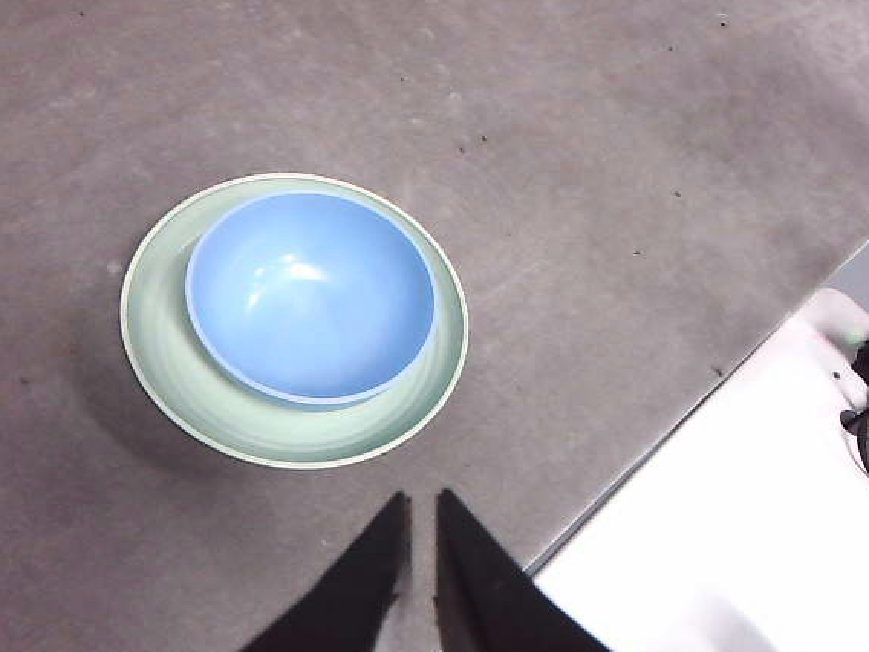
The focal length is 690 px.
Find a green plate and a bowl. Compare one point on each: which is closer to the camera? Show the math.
Green plate: pixel (245, 424), depth ≈ 37.9 cm
Bowl: pixel (312, 302), depth ≈ 43.3 cm
Comparison: 37.9 < 43.3
Closer: green plate
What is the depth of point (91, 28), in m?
0.506
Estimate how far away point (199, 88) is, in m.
0.503
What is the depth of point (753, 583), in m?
0.420
